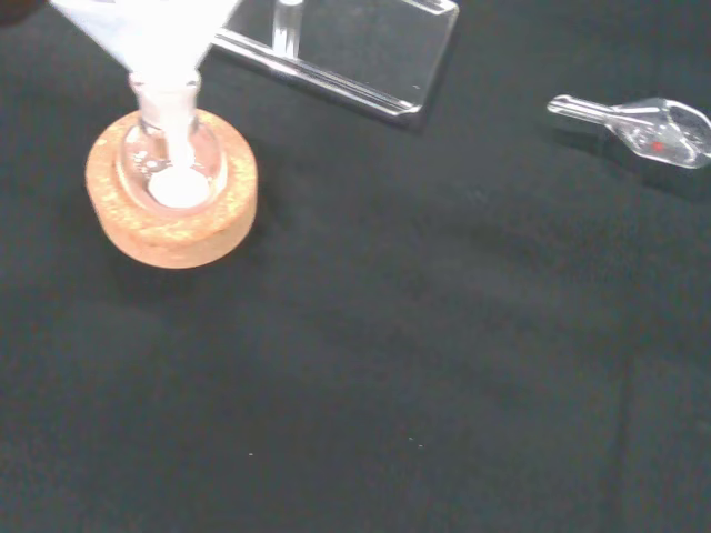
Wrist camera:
distance from pixel (x=284, y=505) to the small round-bottom flask seen at (x=172, y=166): 0.16 meters
distance from pixel (x=374, y=63) to pixel (x=604, y=460): 0.26 meters
distance from pixel (x=414, y=290) to pixel (x=382, y=262): 0.02 meters
distance from pixel (x=271, y=56) to pixel (x=547, y=103): 0.17 meters
